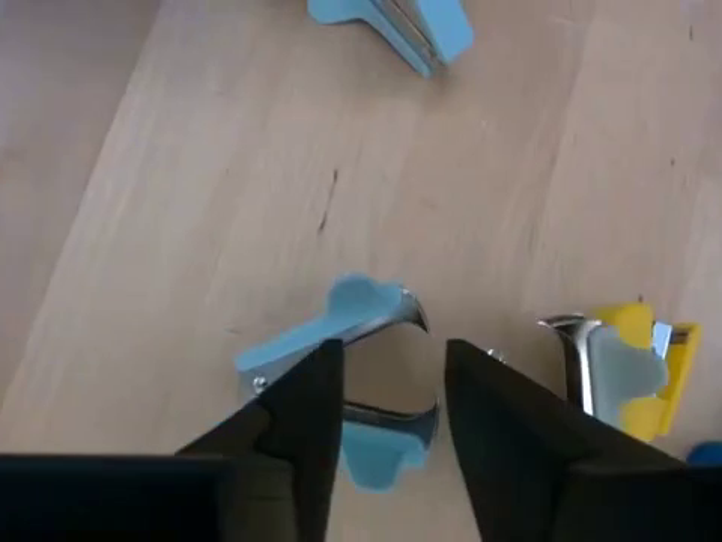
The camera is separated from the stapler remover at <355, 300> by 13cm.
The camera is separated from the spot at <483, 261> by 15cm.
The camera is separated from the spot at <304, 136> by 16cm.
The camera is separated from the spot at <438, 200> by 16cm.
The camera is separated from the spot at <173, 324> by 14cm.
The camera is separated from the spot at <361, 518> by 14cm.
